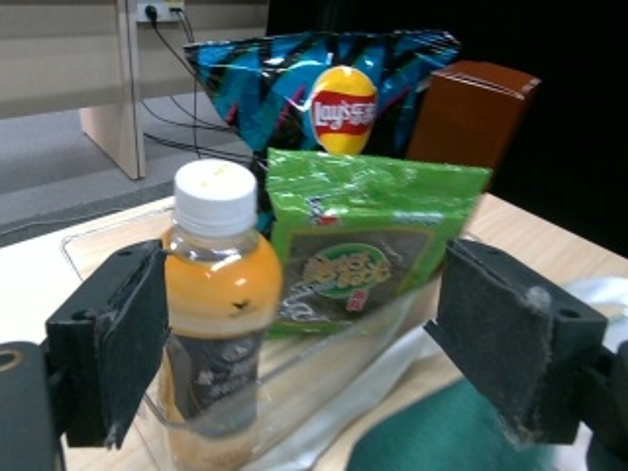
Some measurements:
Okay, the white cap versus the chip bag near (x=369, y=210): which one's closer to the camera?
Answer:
the white cap
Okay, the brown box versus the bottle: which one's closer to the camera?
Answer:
the bottle
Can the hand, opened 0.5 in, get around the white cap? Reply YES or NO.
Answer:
NO
